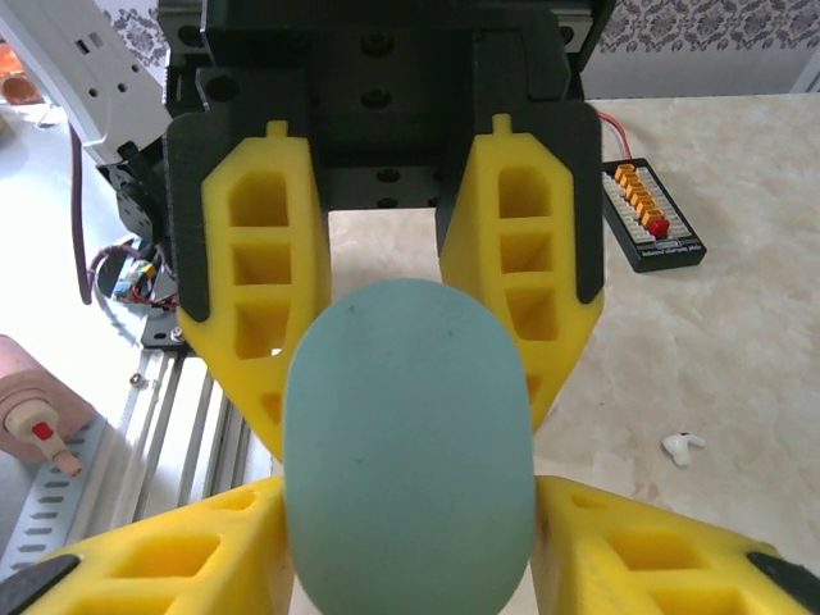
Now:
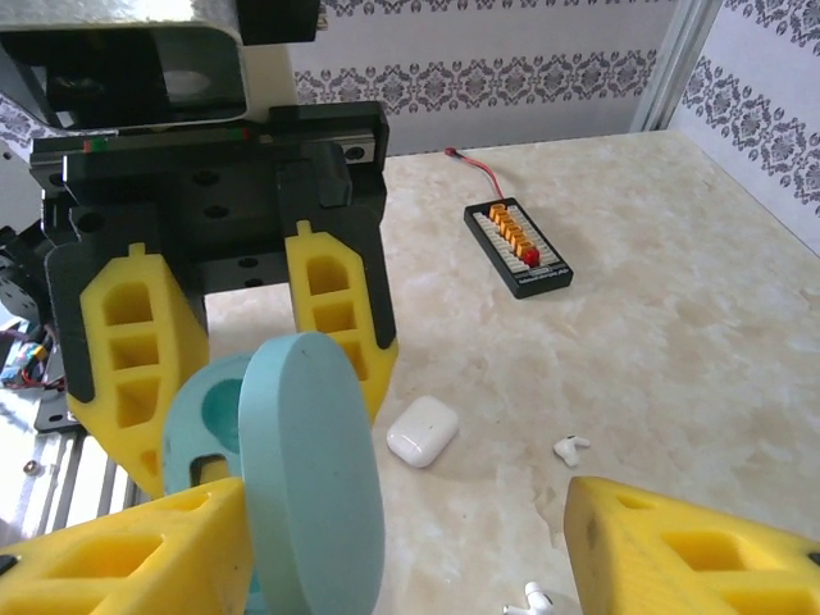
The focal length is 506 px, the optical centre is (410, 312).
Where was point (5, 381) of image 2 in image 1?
[118, 294]
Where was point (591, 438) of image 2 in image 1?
[707, 439]
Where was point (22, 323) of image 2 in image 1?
[135, 240]
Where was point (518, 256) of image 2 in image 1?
[643, 225]
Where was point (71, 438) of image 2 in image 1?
[172, 357]
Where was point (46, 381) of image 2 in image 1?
[154, 299]
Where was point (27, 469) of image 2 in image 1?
[133, 381]
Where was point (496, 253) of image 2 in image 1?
[618, 219]
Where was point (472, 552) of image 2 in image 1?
hidden
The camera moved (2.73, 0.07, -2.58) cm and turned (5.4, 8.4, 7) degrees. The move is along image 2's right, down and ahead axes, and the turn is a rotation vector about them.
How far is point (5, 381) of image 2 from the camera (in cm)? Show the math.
Same point in image 1: (118, 294)
Lens distortion: small
With the camera's turn undone = (118, 294) rotated by (-5.4, -8.4, -7) degrees = (11, 387)
Parallax in x = 11 − 5 = 6 px, too small to triangulate
Depth ≈ 43.1 cm
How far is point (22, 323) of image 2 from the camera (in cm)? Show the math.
Same point in image 1: (135, 240)
Lens distortion: small
With the camera's turn undone = (135, 240) rotated by (-5.4, -8.4, -7) degrees = (27, 325)
Parallax in x = 27 − 22 = 5 px, too small to triangulate
Depth ≈ 49.7 cm
